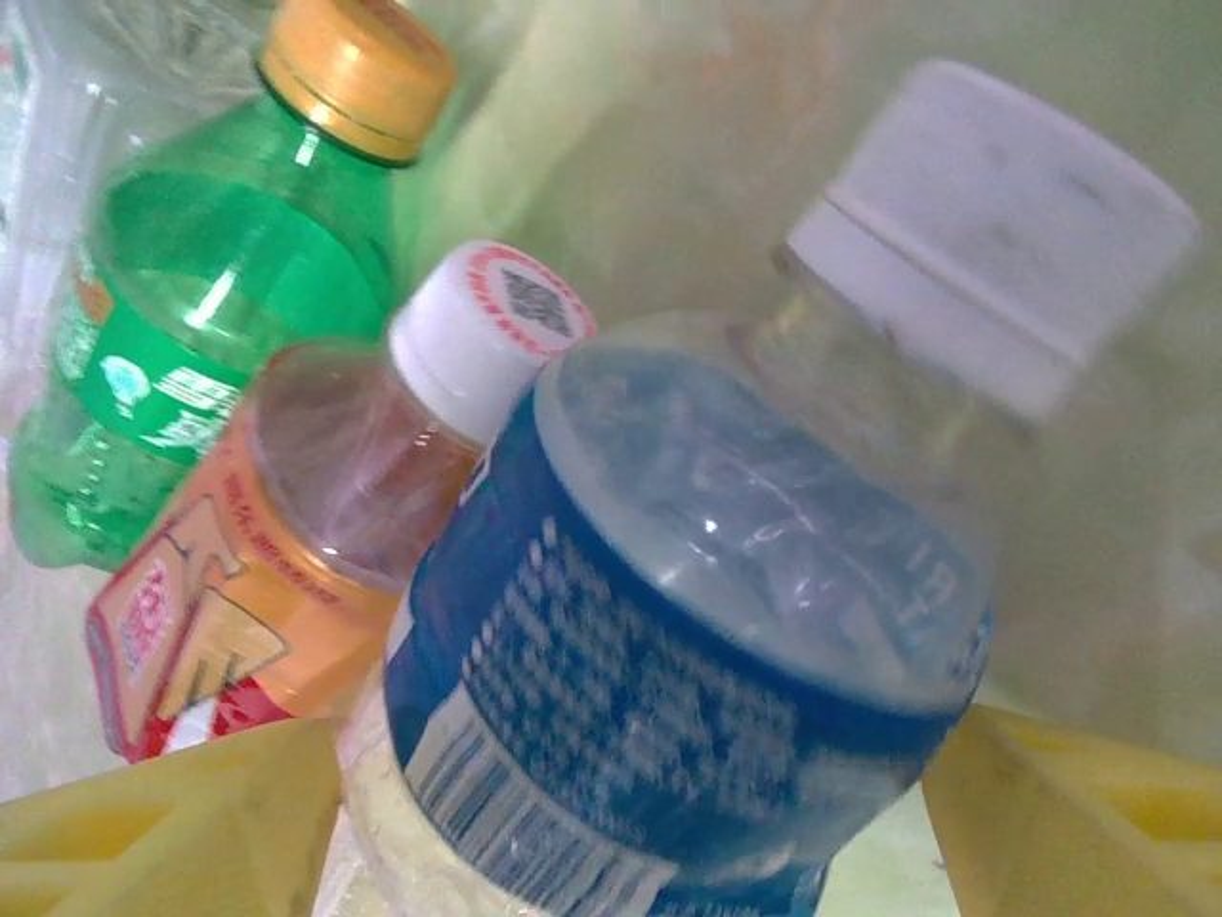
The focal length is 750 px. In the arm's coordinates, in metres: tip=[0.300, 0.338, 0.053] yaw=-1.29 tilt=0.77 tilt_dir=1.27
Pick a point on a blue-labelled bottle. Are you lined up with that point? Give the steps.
Blue-labelled bottle: pixel (688, 650)
Where the gripper would land if lowered straight down: (780, 668)
Error right in the picture ≈ 0.019 m (measured parallel to the ground, though from here the point appears left of the landing spot)
Error up in the picture ≈ 0.020 m
Picture right, in the arm's axes = (cos(yaw), sin(yaw)) = (cos(-1.29), sin(-1.29)) = (0.277, -0.961)
Picture up, in the arm's axes = (-sin(yaw), cos(yaw)) = (0.961, 0.277)
Move = error right × picture right + error up × picture up = 0.019 × (0.277, -0.961) + 0.020 × (0.961, 0.277) = (0.024, -0.013) m
Goal = tip + move = (0.300, 0.338) + (0.024, -0.013) = (0.324, 0.325) m
Length of the move = √(0.024² + (-0.013)²) = 0.027 m
Lined up (within 0.02 m)? 0.027 ≥ 0.02, so no
